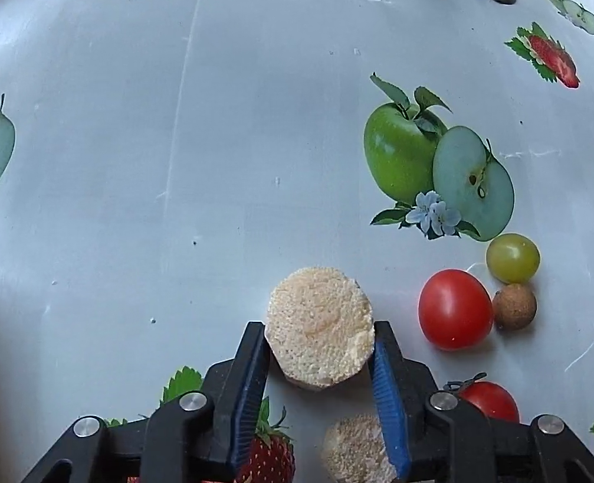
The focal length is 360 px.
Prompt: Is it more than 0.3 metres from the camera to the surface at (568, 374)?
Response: no

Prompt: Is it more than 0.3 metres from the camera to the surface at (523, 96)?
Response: no

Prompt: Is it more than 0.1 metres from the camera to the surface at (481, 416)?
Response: no

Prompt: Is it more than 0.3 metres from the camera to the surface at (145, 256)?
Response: no

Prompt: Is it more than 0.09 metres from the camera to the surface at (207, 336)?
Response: yes

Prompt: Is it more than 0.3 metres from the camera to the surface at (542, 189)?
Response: no

